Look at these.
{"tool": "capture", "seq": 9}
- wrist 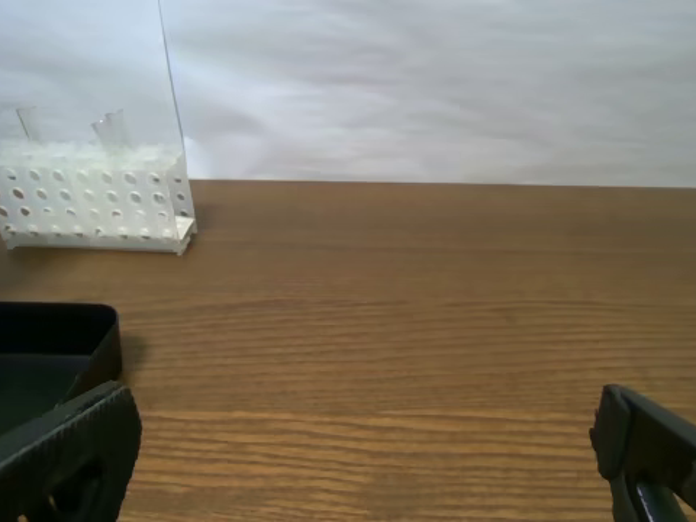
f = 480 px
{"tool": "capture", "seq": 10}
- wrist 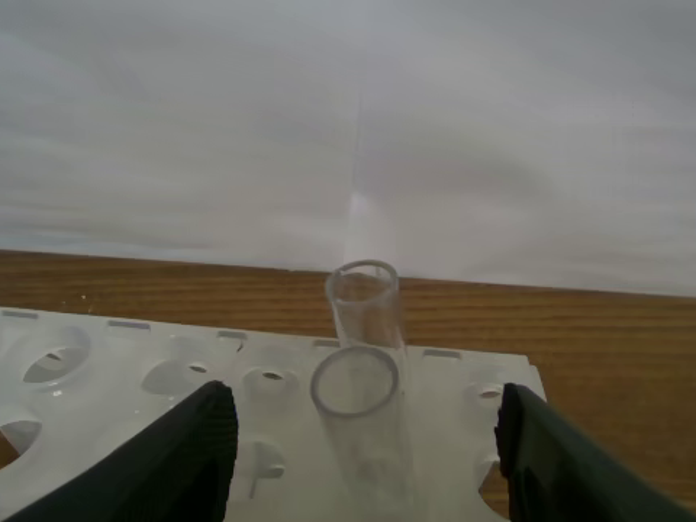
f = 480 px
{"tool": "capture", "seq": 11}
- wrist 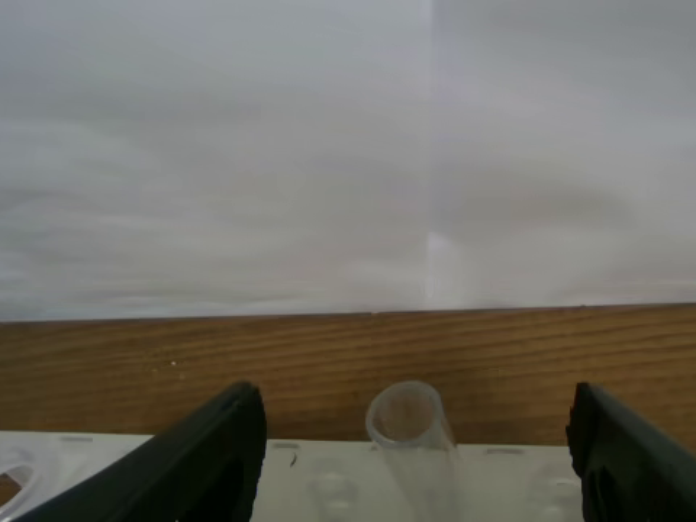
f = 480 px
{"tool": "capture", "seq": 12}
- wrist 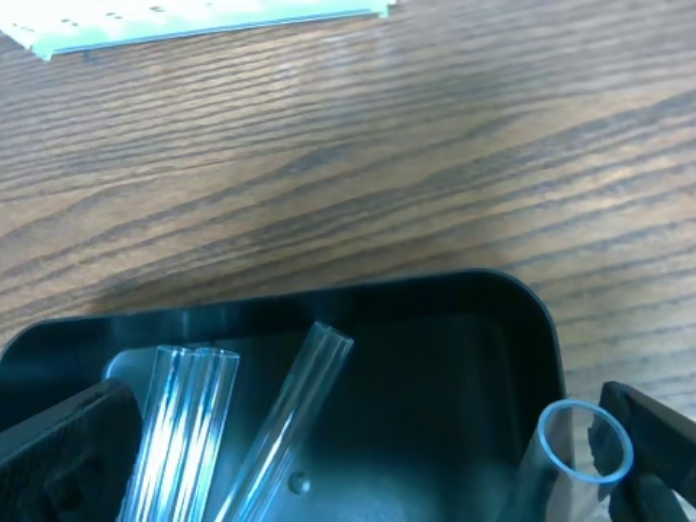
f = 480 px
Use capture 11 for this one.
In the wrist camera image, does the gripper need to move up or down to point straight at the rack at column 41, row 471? down
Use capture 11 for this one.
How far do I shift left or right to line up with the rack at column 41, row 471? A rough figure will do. 11 cm to the left
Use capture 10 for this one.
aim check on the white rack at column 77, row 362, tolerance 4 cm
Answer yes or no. no
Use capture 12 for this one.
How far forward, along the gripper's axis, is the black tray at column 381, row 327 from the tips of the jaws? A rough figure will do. 8 cm
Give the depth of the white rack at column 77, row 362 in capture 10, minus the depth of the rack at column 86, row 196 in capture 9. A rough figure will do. -31 cm
